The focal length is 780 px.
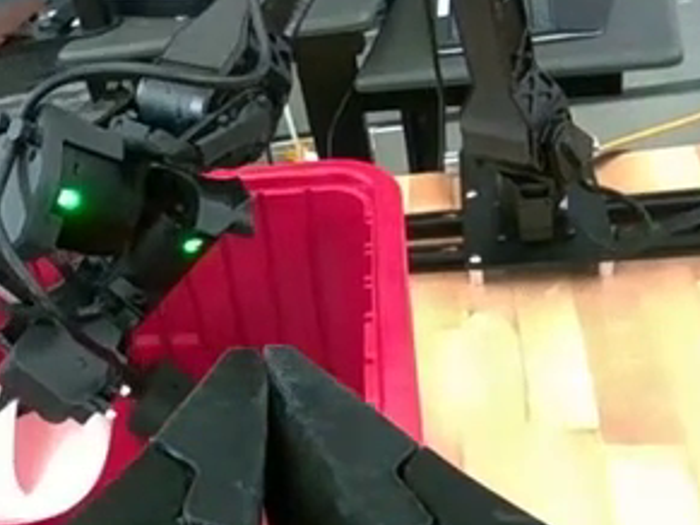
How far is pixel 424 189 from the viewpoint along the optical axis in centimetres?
88.6

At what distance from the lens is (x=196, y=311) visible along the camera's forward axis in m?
0.608

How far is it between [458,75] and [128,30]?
0.477 m

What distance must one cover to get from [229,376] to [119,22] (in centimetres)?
115.0

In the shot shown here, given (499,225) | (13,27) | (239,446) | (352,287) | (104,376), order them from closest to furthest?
(239,446) → (104,376) → (352,287) → (499,225) → (13,27)

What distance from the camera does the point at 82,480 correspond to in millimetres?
524

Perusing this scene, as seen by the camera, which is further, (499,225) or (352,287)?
(499,225)

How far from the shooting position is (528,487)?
1.884 ft

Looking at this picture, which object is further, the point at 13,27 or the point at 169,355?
the point at 13,27

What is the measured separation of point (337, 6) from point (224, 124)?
693mm

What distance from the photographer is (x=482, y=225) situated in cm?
78.9

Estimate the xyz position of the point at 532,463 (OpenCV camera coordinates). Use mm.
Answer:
(125, 142, 591)

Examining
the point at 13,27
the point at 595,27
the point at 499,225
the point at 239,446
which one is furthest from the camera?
the point at 13,27

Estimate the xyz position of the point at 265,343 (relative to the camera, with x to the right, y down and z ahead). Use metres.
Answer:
(-0.068, 0.064, 0.622)

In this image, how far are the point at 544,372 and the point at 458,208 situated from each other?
0.746ft

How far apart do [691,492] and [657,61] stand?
1.734ft

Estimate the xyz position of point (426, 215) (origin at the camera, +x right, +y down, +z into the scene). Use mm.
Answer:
(74, -48, 830)

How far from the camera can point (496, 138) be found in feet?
2.244

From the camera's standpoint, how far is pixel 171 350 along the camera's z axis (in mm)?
632

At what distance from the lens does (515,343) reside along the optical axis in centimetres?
69.1

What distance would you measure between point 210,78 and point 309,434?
351mm

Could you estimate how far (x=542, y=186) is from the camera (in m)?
0.724

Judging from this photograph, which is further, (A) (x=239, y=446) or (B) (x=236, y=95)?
(B) (x=236, y=95)
